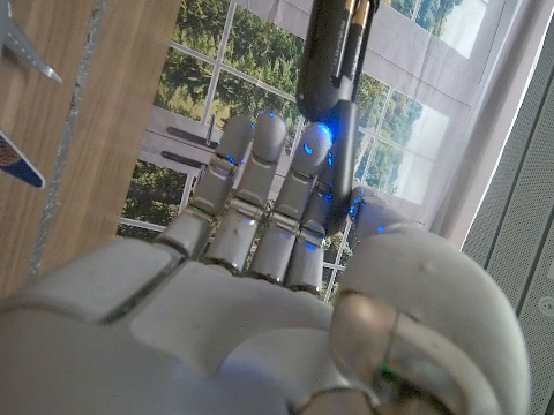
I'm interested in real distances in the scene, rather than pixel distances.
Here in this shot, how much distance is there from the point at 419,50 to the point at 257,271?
0.72m

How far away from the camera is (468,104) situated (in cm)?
64.9

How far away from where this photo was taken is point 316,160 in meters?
0.12

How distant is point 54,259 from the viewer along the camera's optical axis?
31.9cm

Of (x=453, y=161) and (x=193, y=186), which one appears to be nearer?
(x=193, y=186)

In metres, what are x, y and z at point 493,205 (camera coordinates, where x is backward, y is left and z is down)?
(-1.215, -1.111, -0.009)

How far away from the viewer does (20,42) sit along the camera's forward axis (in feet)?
0.56

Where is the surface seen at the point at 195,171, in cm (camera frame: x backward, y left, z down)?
(-54.5, 16.1, -6.7)

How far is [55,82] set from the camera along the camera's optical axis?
0.24 meters

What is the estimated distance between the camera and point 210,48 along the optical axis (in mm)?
524

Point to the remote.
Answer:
[332, 69]

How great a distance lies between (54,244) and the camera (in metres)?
0.31

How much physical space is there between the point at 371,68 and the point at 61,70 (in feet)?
1.85

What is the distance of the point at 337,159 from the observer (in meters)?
0.12

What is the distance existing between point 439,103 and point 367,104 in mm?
207

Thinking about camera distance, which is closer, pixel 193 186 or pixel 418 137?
pixel 193 186

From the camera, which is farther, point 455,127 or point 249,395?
point 455,127

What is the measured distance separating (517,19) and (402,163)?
476 mm
